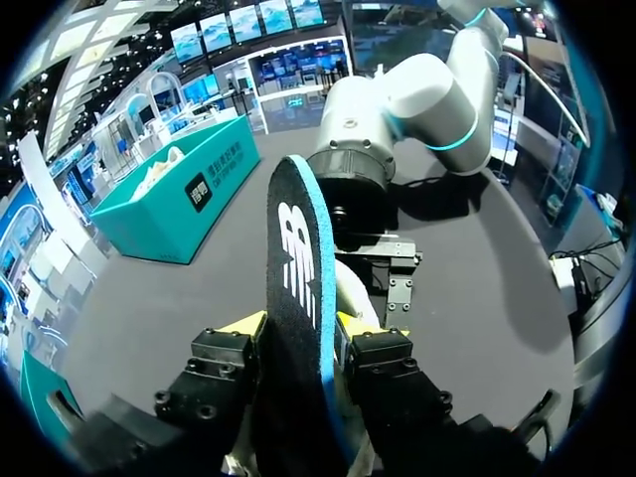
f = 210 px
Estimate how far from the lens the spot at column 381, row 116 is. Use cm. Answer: Approx. 21.2 cm.
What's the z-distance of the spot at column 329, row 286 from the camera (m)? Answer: Approx. 0.081 m.
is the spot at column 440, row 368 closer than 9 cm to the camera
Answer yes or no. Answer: No.
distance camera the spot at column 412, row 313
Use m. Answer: Approx. 0.196 m.
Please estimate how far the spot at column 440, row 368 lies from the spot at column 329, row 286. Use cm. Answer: Approx. 17.2 cm.
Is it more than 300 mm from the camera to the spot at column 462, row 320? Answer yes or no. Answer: No.
